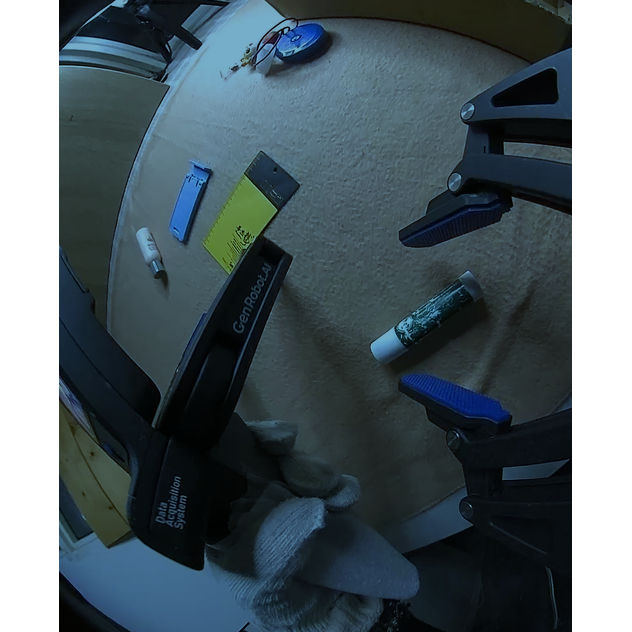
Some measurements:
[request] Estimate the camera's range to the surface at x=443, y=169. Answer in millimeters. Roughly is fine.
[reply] The depth at the surface at x=443, y=169 is 114 millimetres.
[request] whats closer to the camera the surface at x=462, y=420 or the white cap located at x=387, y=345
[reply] Looking at the surface at x=462, y=420 and the white cap located at x=387, y=345, what sits nearer the lens is the surface at x=462, y=420.
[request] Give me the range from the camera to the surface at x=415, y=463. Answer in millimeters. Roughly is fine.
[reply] The depth at the surface at x=415, y=463 is 157 millimetres.
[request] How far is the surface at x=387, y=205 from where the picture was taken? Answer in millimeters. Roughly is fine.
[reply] Relative to the camera, the surface at x=387, y=205 sits at a depth of 135 millimetres.
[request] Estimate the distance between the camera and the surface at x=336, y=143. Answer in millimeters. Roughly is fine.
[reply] Along the camera's viewing axis, the surface at x=336, y=143 is 140 millimetres out.
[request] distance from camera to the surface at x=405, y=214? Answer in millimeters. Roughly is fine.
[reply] The distance from the camera to the surface at x=405, y=214 is 131 millimetres.
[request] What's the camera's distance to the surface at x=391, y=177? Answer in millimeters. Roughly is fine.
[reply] The camera sees the surface at x=391, y=177 at a depth of 130 millimetres.
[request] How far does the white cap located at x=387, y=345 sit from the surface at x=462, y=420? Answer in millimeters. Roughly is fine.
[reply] In the real scene, the surface at x=462, y=420 and the white cap located at x=387, y=345 are separated by 72 millimetres, point to point.
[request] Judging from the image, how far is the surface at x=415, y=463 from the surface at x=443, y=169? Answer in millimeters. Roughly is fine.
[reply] The direct distance between the surface at x=415, y=463 and the surface at x=443, y=169 works out to 200 millimetres.
